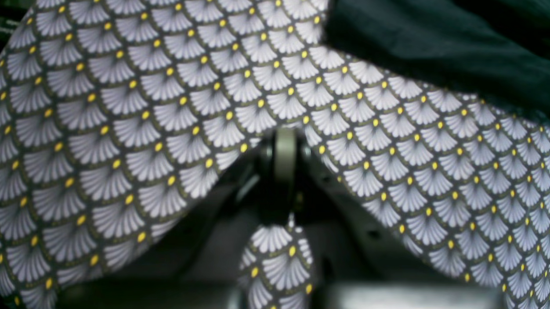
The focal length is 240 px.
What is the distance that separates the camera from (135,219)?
15.9cm

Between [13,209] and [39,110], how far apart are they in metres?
0.069

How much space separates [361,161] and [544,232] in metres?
0.182

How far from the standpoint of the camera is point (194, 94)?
0.188 meters

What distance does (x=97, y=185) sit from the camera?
16.2 cm

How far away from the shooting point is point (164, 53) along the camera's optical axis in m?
0.193

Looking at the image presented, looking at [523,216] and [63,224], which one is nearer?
[63,224]

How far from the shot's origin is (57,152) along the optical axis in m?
0.164

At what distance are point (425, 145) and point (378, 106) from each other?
52 mm

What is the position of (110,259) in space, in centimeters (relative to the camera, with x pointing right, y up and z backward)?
(-10.4, -6.7, -15.1)

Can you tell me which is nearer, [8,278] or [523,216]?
[8,278]

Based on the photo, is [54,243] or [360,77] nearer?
[54,243]

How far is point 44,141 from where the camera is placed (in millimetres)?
165

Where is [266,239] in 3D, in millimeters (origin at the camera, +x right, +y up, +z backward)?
(-6, -61, -168)

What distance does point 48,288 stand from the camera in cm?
14.3

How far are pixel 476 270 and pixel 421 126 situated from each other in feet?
0.405

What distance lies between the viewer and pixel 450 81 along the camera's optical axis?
0.725 ft

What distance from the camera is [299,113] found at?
0.642 feet

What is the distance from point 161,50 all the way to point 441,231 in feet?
0.877

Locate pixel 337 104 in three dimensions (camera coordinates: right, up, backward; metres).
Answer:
(0.053, 0.042, -0.202)

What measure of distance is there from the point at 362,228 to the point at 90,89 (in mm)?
208
